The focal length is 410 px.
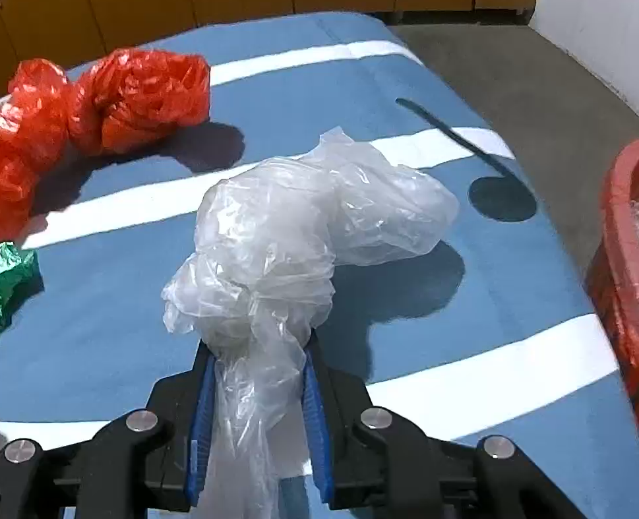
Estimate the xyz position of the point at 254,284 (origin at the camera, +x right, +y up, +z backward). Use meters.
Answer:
(-0.016, -0.006, -0.098)

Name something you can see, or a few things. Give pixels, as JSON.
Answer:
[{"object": "clear plastic bag", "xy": [294, 241]}]

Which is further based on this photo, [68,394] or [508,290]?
[508,290]

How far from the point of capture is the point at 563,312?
5.91 inches

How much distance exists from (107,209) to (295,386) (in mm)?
158

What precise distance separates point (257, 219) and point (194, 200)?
0.370 ft

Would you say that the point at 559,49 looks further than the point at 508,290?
Yes

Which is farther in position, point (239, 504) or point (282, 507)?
point (282, 507)

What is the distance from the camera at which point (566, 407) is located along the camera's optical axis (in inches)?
4.99

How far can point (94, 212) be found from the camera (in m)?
0.199

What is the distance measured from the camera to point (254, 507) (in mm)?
96

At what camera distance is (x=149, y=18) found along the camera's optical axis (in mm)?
1232

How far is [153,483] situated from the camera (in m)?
0.061

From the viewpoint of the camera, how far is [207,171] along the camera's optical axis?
0.702 ft

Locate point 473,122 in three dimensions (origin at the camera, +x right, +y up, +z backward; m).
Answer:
(0.100, 0.084, -0.236)

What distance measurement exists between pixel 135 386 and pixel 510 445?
13.0cm

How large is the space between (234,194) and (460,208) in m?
0.125

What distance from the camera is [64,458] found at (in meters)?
0.063
